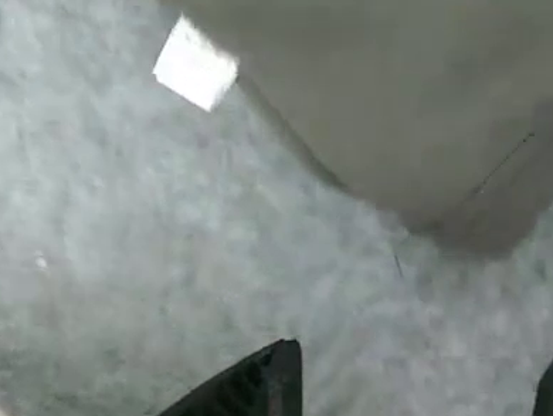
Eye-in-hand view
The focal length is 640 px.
Q1. Does the white label measure less than 0.04 meters from side to side?
A. Yes
B. No
A1. A. Yes

